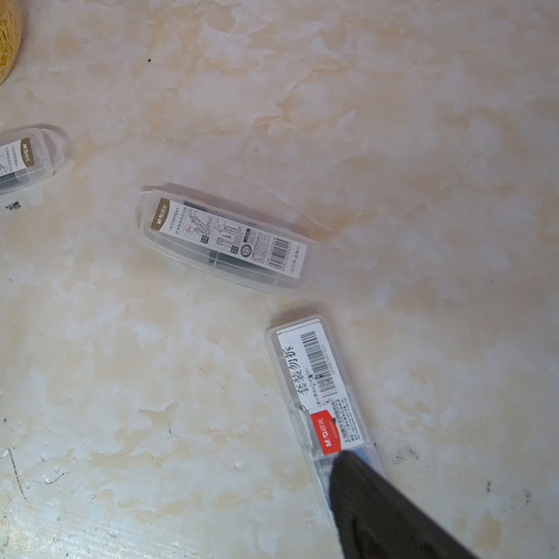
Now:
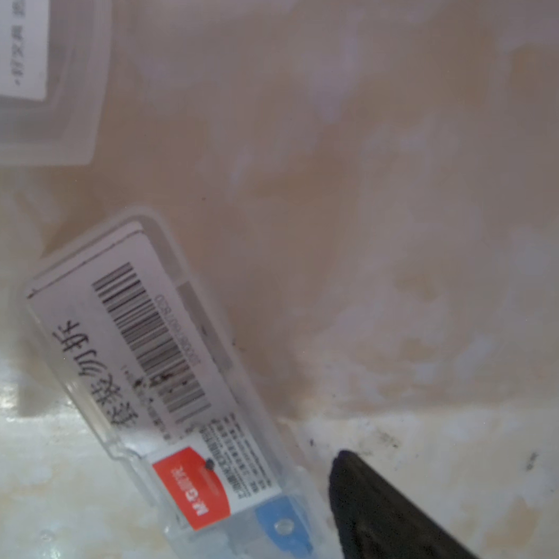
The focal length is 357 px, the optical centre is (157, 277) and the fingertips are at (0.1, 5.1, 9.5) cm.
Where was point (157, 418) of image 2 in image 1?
[315, 393]
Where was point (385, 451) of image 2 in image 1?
[411, 459]
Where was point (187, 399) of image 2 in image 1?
[328, 387]
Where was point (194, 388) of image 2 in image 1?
[331, 383]
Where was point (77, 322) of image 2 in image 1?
[292, 347]
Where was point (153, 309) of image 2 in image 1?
[320, 349]
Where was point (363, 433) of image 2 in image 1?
[400, 445]
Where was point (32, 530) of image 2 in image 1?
[230, 461]
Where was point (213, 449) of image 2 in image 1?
[336, 413]
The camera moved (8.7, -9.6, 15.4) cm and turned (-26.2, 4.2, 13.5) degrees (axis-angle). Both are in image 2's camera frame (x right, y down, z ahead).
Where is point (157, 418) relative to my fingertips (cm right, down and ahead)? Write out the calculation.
In image 1: (315, 393)
Lens distortion: small
Corrected for the turn = (315, 393) rotated by (26.2, -4.2, -13.5) degrees = (285, 191)
Disparity in y = 191 − 418 = -227 px
Pixels from centre = 191 − 277 = -86 px
Depth = (focal length × move down − pixels from centre × move ahead) ÷ disparity = (357 × (-9.6) − (-86) × 15.4) ÷ (-227) = (-3427.2 − (-1324.4)) ÷ (-227) = -2102.8 ÷ (-227) = 9.3 cm
Right of the camera ≈ 0.0 cm
Down from the camera ≈ 3.4 cm
From the fingertips = (right, down, depth) − fingertips = (0.0, 3.4, 9.3) − (0.1, 5.1, 9.5) = (-0.1, -1.7, -0.2) cm
Would the fingertips close on that exact spot? maybe
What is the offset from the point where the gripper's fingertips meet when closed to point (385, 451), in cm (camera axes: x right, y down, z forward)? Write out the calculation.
In image 1: (411, 459)
Lens distortion: small
Corrected for the turn = (411, 459) rotated by (26.2, -4.2, -13.5) degrees = (369, 228)
Disparity in y = 228 − 451 = -223 px
Pixels from centre = 228 − 277 = -49 px
Depth = (focal length × move down − pixels from centre × move ahead) ÷ disparity = (357 × (-9.6) − (-49) × 15.4) ÷ (-223) = (-3427.2 − (-754.6)) ÷ (-223) = -2672.6 ÷ (-223) = 12.0 cm
Right of the camera ≈ 7.7 cm
Down from the camera ≈ 5.5 cm
From the fingertips = (right, down, depth) − fingertips = (7.7, 5.5, 12.0) − (0.1, 5.1, 9.5) = (7.6, 0.4, 2.5) cm
Would the fingertips close on that exact spot? no
